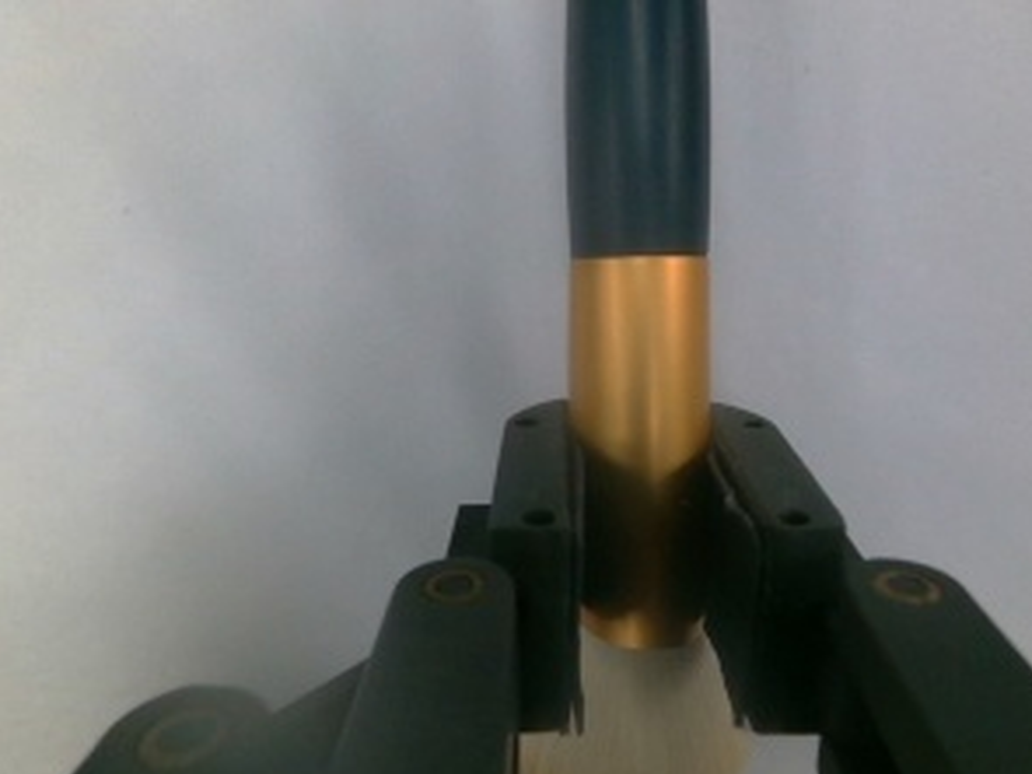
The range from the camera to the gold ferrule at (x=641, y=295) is 2.8 inches.
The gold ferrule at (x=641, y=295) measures 0.5 inches across.
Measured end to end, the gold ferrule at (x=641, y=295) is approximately 1.6 inches.
